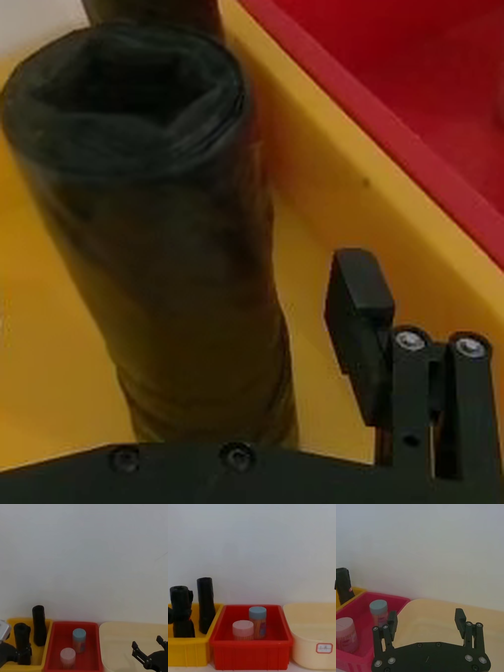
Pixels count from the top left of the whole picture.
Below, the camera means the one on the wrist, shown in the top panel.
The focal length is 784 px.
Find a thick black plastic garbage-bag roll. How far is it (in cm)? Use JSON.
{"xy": [149, 207], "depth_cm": 13.8}
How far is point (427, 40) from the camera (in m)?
0.382
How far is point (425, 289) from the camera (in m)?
0.229
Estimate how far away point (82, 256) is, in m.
0.156
